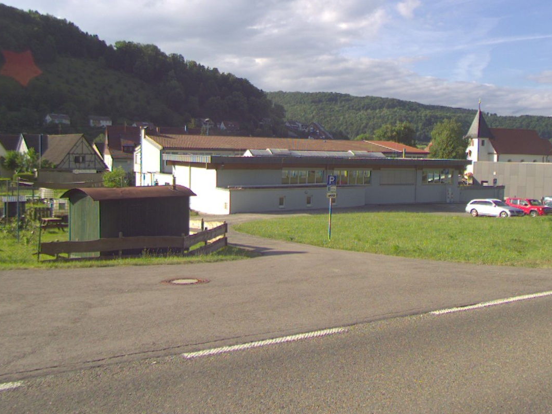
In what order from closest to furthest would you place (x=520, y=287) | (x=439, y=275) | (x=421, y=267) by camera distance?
(x=520, y=287)
(x=439, y=275)
(x=421, y=267)

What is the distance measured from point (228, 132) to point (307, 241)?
186ft

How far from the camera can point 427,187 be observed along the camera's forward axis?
192 feet

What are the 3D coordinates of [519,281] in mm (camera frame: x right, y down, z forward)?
(3718, 1084, 8031)

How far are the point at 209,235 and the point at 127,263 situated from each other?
8977 mm

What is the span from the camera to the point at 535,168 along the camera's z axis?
70.3 metres

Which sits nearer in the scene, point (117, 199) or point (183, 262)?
point (183, 262)

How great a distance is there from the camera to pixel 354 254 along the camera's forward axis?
1309 centimetres

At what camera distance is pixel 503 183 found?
7483 centimetres

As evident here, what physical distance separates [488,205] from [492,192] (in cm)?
2376

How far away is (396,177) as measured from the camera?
56.3 m

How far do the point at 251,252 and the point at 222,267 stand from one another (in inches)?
154

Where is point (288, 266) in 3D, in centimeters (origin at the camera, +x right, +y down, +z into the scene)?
(24, 112, 1006)

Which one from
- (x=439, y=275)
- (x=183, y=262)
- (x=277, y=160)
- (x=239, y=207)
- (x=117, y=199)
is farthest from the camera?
(x=277, y=160)

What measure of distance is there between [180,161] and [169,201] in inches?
1531

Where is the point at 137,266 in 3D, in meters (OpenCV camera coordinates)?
(-2.77, 1.13, 10.13)

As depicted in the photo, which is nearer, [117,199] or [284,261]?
[284,261]

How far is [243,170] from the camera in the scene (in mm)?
47083

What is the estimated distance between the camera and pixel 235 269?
32.2 feet

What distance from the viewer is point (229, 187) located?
142 ft

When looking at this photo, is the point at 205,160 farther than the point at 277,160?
No

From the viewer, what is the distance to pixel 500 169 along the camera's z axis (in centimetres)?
7501

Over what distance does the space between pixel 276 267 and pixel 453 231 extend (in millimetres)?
14287
